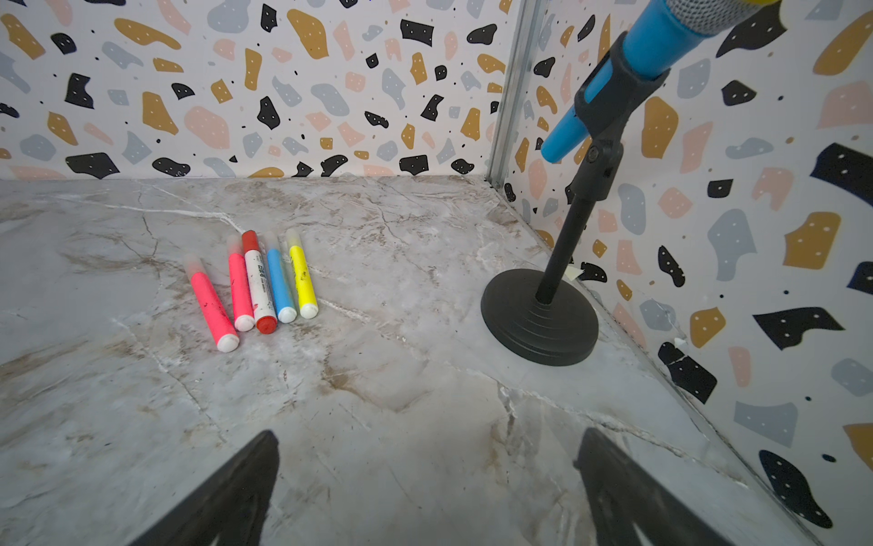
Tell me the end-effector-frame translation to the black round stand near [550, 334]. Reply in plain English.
Shift 4.2 inches to the right, 3.3 inches down and 6.4 inches forward.

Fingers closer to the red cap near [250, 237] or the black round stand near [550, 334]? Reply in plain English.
Nearer: the black round stand

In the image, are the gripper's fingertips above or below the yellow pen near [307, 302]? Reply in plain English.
The gripper's fingertips appear below the yellow pen near [307, 302] in the image.

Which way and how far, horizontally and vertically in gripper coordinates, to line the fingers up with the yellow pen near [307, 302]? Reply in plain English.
To line the gripper up with the yellow pen near [307, 302] in its own frame, it should move 4.5 inches to the left and 2.4 inches down.

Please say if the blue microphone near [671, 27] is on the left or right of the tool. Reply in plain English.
Right, as far as I can tell.

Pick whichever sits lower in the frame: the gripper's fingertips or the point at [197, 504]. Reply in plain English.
The point at [197, 504] is lower in the frame.

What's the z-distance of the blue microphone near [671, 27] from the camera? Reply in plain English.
Depth: 6.1 inches.

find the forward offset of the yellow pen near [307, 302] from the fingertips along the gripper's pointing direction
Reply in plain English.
I'd say 6.9 inches.

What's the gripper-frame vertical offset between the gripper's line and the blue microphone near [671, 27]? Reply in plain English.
The blue microphone near [671, 27] is 4.8 inches up.

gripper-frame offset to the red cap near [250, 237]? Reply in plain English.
The fingertips will meet the red cap near [250, 237] after a gripper-frame move of 8.1 inches to the left, 1.3 inches down and 10.2 inches forward.

